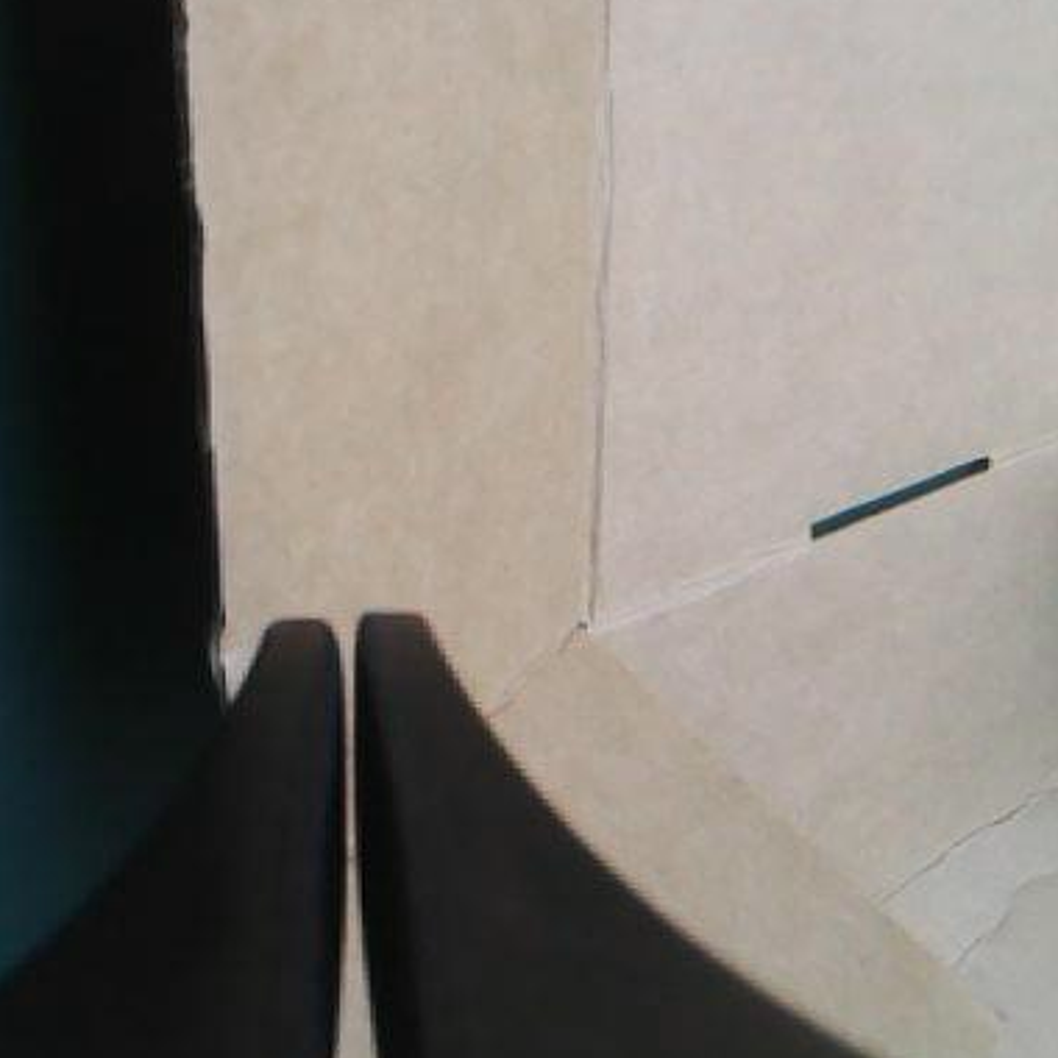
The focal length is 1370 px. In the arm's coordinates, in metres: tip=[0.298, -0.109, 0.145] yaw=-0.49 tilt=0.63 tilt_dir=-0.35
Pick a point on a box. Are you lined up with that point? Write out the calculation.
Box: at (850, 179)
Where the gripper would land if lowered vertically: (7, 477)
Gap right in the picture ≈ 0.168 m
Gap up in the picture ≈ 0.021 m
Picture right, in the arm's axes = (cos(yaw), sin(yaw)) = (cos(-0.49), sin(-0.49)) = (0.882, -0.471)
Picture up, in the arm's axes = (-sin(yaw), cos(yaw)) = (0.471, 0.882)
Move = gap right × picture right + gap up × picture up = 0.168 × (0.882, -0.471) + 0.021 × (0.471, 0.882) = (0.158, -0.061) m
Goal = tip + move = (0.298, -0.109) + (0.158, -0.061) = (0.456, -0.170) m
Length of the move = √(0.158² + (-0.061)²) = 0.169 m
Lined up (within 0.02 m)? 0.169 ≥ 0.02, so no
